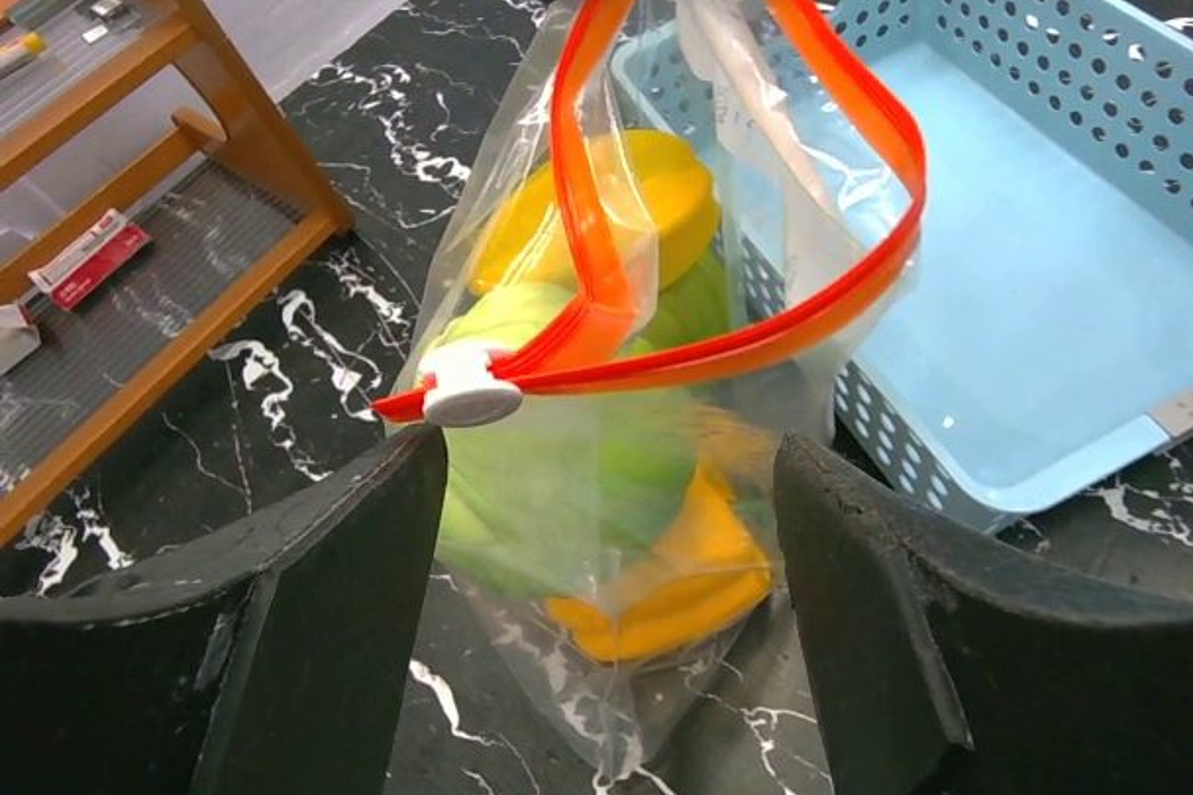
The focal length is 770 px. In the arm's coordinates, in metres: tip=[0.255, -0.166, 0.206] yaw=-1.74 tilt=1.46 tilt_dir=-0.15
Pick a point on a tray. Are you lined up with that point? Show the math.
Tray: at (1070, 332)
Spot straight below the gripper: (685, 644)
Error right in the picture ~ 0.182 m
Error up in the picture ~ 0.140 m
Picture right, in the arm's axes = (cos(yaw), sin(yaw)) = (cos(-1.74), sin(-1.74)) = (-0.168, -0.986)
Picture up, in the arm's axes = (-sin(yaw), cos(yaw)) = (0.986, -0.168)
Move = error right * picture right + error up * picture up = 0.182 * (-0.168, -0.986) + 0.140 * (0.986, -0.168) = (0.107, -0.203) m
New position = tip + move = (0.255, -0.166) + (0.107, -0.203) = (0.362, -0.369) m
Distance to move = sqrt(0.107**2 + (-0.203)**2) = 0.229 m
Lined up (within 0.02 m)? 0.229 >= 0.02, so no
